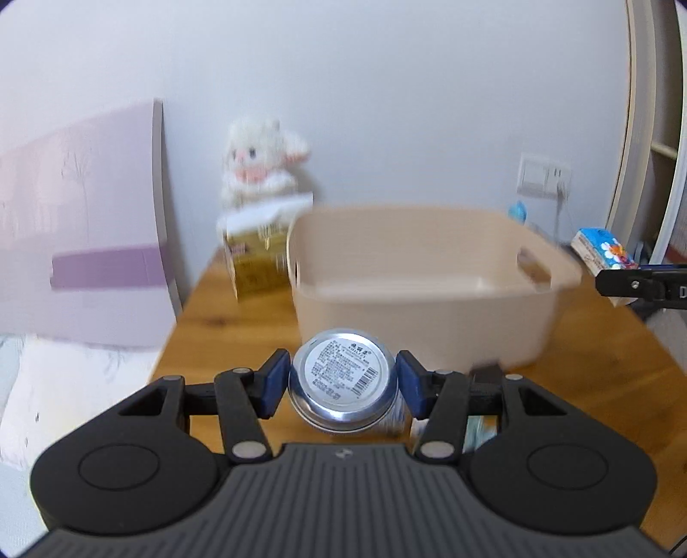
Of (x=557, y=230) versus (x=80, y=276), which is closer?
(x=80, y=276)

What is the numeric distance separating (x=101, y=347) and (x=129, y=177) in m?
0.442

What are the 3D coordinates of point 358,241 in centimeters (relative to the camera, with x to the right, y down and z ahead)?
(1.9, -5.0, 41.2)

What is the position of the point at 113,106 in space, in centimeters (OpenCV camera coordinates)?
(-49.4, -37.2, 47.4)

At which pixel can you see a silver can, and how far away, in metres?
[341,380], 0.131 metres

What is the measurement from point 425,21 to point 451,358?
0.614 meters

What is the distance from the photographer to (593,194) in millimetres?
672

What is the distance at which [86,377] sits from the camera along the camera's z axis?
1.788ft

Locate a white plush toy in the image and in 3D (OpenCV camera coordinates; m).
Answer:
(262,159), at (-0.134, -0.199, 0.490)

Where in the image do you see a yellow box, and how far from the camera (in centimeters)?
[258, 266], 40.9 centimeters

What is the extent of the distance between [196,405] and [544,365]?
1.195ft

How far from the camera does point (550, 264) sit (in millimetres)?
317

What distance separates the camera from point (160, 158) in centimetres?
53.1

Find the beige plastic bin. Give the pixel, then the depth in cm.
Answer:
(430, 309), 23.1 cm

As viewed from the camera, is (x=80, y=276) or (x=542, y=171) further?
(x=542, y=171)

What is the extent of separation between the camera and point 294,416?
267 mm

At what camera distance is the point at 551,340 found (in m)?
0.349

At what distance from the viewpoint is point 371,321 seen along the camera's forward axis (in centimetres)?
23.6

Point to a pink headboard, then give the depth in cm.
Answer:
(82, 215), 50.7 cm

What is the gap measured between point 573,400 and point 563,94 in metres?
0.696

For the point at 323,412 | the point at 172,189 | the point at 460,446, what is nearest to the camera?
the point at 460,446

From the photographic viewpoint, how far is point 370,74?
0.520 meters
